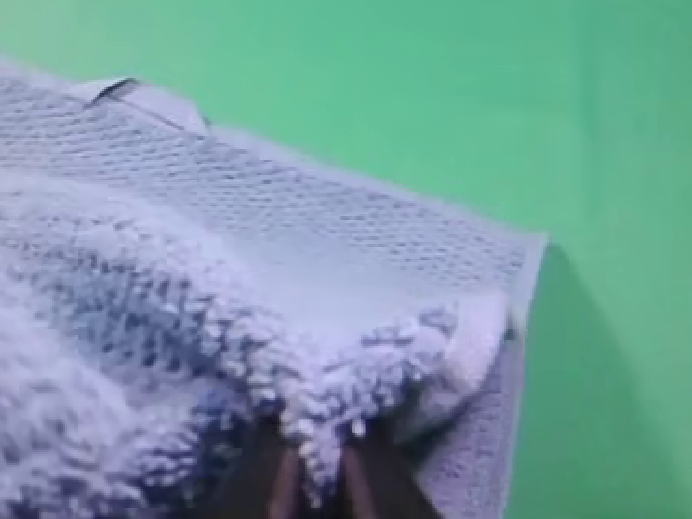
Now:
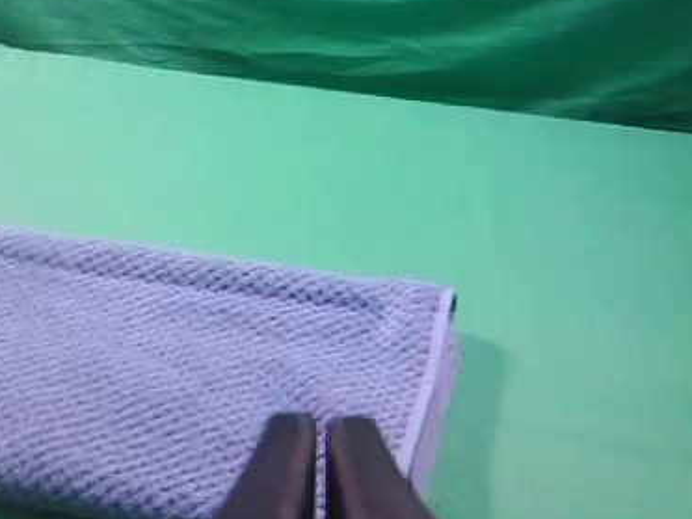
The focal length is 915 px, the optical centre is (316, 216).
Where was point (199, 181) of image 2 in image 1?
[124, 23]
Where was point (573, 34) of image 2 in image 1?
out of view
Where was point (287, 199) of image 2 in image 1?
[261, 65]
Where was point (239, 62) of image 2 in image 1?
out of view
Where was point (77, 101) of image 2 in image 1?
out of view
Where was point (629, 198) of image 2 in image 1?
out of view
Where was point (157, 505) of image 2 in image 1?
out of view
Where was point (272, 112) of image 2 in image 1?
out of view
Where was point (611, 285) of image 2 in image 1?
out of view
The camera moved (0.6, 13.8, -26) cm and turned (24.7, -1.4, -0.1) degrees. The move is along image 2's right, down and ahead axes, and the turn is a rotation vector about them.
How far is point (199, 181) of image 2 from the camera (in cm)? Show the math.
Match in image 1: (124, 23)
Lens distortion: small
Without the rotation = (124, 23) rotated by (-24.7, 1.4, 0.1) degrees = (147, 423)
Shift in y = 423 - 181 = 242 px
Pixels from centre = 423 - 216 = 207 px
Depth = (focal length · move down - pixels from centre · move ahead) / shift = (915 · 13.8 - 207 · (-26)) / 242 = (12627 - (-5382)) / 242 = 18009 / 242 = 74.4 cm
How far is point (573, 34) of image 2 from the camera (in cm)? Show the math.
Match in image 1: out of view, so can't triangulate
Estimated depth ≈ 79.0 cm
